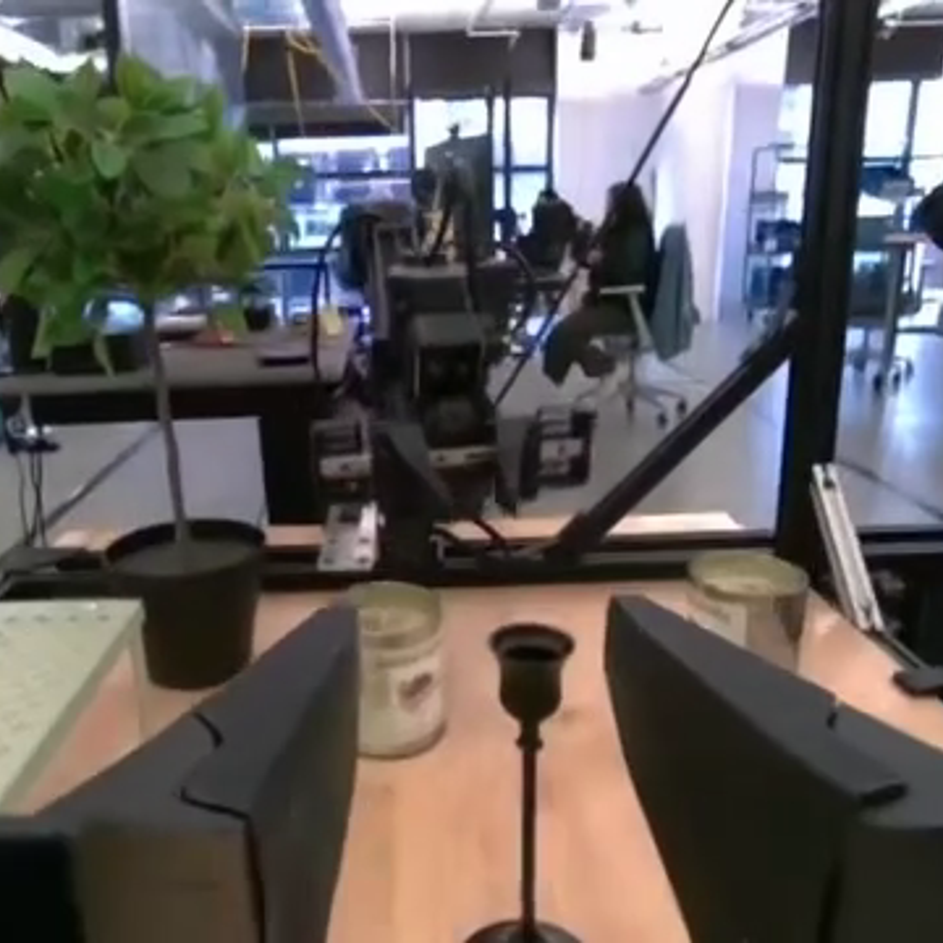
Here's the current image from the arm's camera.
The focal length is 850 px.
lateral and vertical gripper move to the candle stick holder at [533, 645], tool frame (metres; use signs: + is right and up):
0.04, -0.11
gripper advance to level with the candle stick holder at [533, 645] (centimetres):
19
